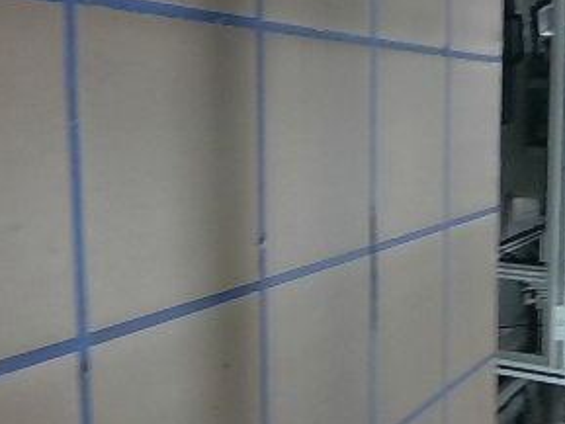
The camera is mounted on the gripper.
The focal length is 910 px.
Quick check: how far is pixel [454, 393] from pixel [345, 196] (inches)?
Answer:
19.6 inches
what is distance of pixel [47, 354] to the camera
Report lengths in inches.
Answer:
24.4 inches
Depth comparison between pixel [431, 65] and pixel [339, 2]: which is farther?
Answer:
pixel [431, 65]
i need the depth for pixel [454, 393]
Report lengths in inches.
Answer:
52.9 inches
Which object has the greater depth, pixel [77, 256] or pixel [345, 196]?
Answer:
pixel [345, 196]
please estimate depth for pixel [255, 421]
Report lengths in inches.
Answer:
33.7 inches
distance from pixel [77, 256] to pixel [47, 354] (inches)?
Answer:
2.7 inches
